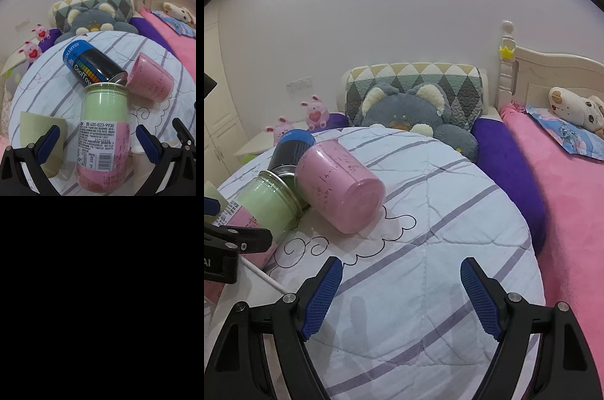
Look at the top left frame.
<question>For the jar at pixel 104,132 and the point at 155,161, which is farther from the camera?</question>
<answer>jar at pixel 104,132</answer>
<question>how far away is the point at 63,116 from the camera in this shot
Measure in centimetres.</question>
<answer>16.1</answer>
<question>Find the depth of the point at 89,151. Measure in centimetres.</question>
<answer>8.2</answer>
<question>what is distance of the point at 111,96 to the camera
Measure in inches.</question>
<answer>3.9</answer>
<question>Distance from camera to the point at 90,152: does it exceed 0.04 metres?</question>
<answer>yes</answer>
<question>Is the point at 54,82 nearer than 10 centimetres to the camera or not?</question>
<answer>no</answer>
